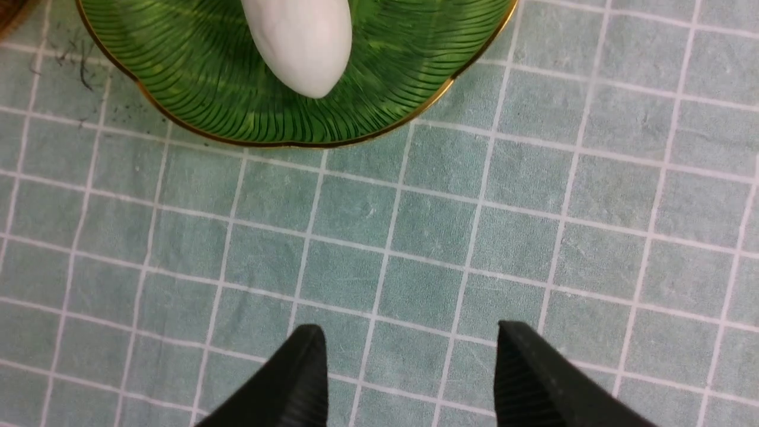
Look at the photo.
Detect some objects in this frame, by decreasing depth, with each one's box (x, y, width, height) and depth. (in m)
green leaf-shaped plate: [76, 0, 441, 147]; 0.322 m
white egg-shaped object: [241, 0, 111, 98]; 0.279 m

